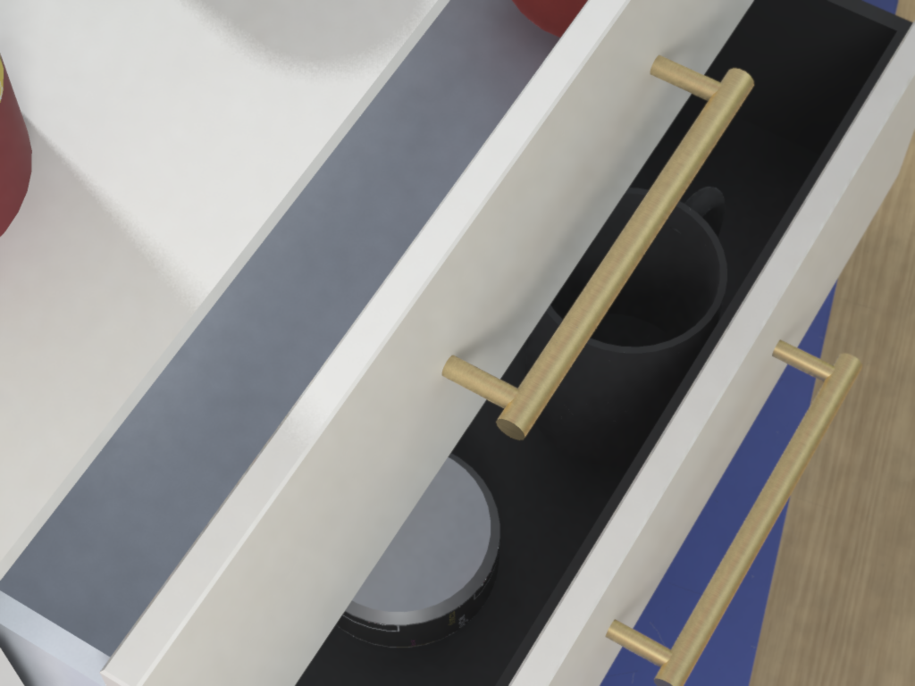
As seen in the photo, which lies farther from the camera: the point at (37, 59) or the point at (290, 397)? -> the point at (290, 397)
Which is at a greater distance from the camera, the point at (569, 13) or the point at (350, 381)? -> the point at (569, 13)
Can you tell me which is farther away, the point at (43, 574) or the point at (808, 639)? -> the point at (808, 639)
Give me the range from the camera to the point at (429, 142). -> 738 millimeters
